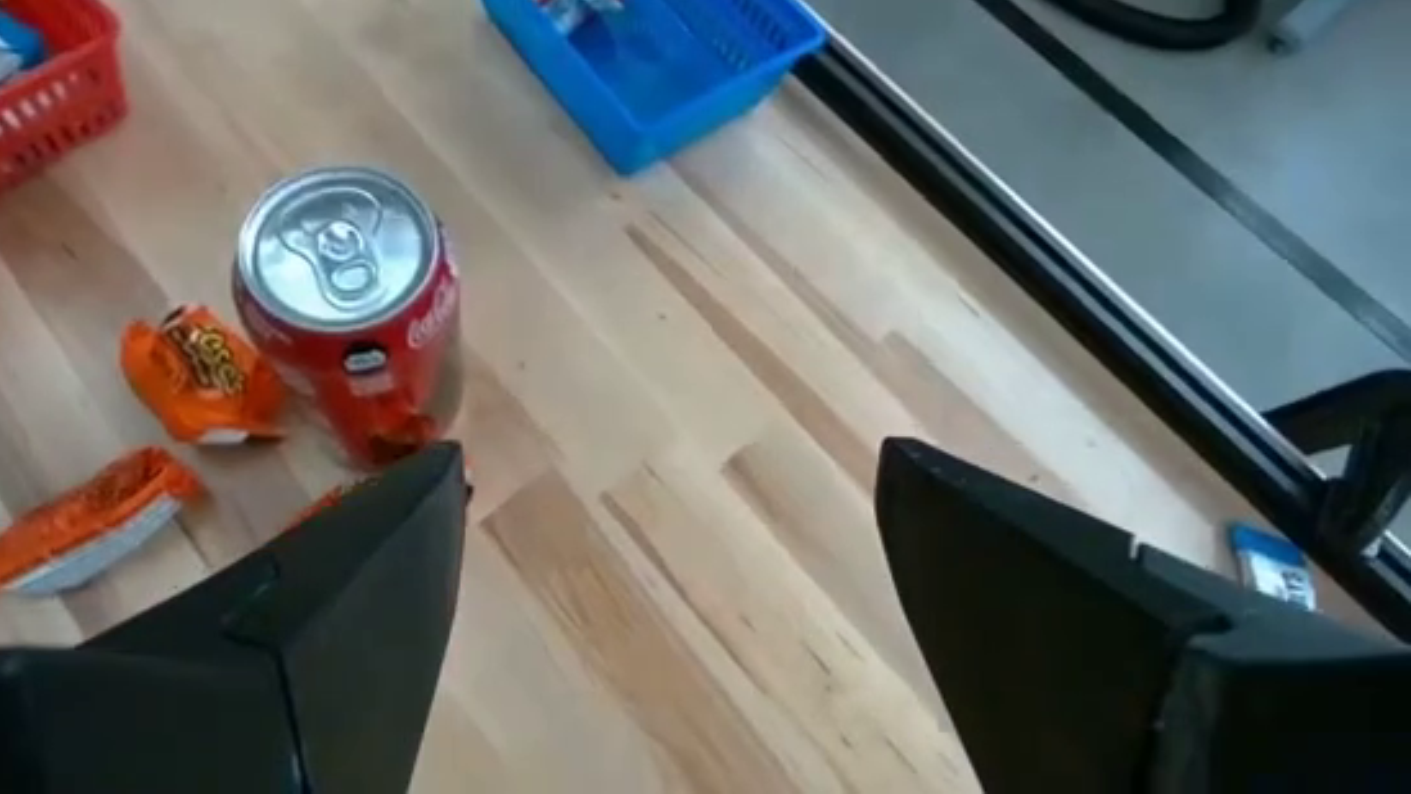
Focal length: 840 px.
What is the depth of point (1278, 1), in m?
1.898
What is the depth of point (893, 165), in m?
0.433
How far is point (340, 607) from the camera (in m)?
0.066
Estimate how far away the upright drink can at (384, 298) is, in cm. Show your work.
True size: about 5.7 cm
Endpoints: (266, 355), (450, 267)
Size in pixels = sqrt((450 - 266)^2 + (355 - 267)^2) = 204 px
Depth = focal length * true size / size in pixels = 840 * 5.7 / 204 = 23.5 cm
